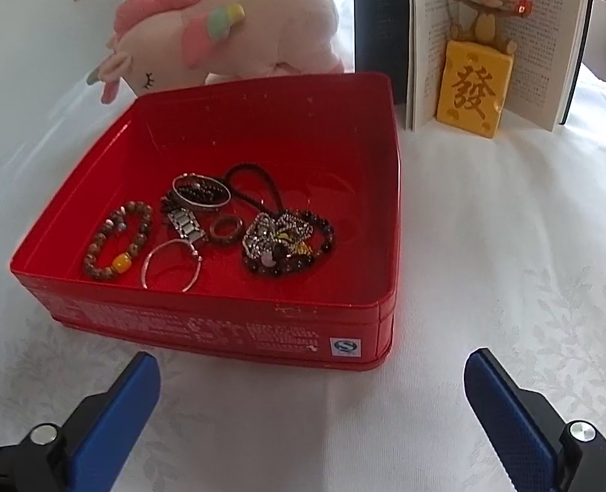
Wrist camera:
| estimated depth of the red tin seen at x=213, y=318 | 7.0 in. |
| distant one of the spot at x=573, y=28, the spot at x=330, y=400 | The spot at x=573, y=28. |
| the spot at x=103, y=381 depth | 8.3 in. |
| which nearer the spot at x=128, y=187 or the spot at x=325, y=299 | The spot at x=325, y=299. |
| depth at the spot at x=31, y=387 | 8.2 in. |
